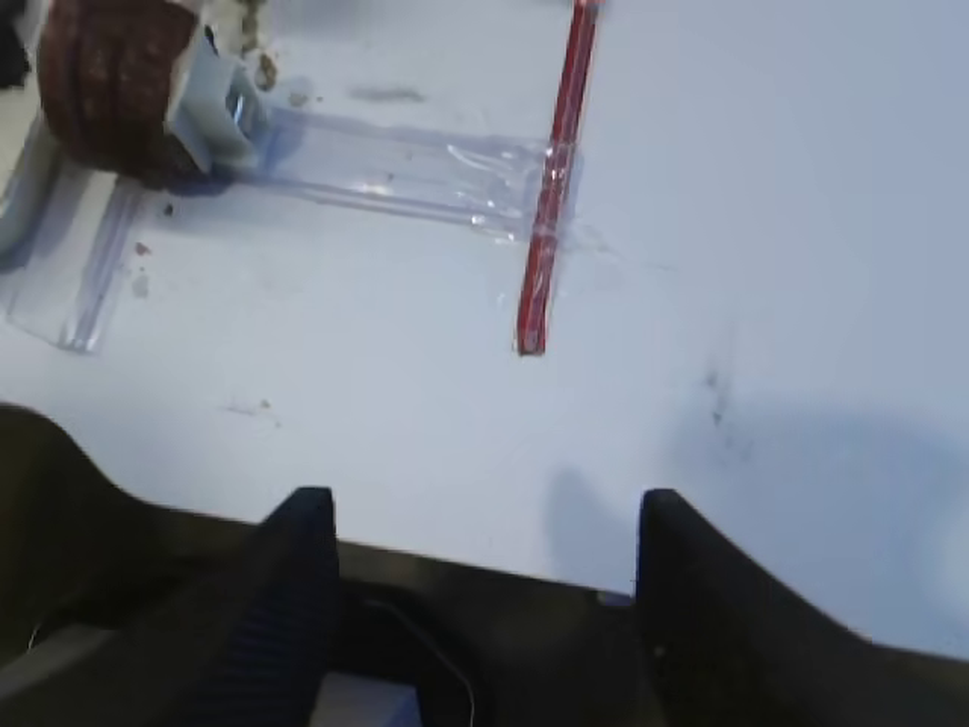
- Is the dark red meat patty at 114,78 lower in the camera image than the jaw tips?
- no
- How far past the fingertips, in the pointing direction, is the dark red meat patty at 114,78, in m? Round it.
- about 0.16 metres
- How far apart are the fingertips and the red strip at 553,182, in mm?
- about 201 millimetres
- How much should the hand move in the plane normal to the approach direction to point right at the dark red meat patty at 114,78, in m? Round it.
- left by 0.12 metres, then up by 0.06 metres
